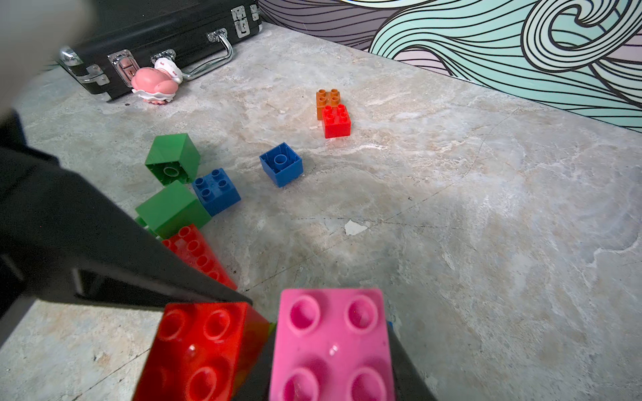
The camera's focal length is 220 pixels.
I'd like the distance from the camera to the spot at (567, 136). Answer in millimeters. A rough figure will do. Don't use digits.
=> two hundred ninety-seven millimetres
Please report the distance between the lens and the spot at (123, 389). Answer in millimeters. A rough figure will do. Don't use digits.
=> one hundred forty-four millimetres
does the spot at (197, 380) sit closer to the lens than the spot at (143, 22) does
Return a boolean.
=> true
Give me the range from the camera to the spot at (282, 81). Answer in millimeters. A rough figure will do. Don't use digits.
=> three hundred forty-six millimetres
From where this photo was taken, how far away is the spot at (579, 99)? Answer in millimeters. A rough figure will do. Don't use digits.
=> three hundred thirty-five millimetres
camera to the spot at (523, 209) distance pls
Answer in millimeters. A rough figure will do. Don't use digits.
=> two hundred twenty-nine millimetres
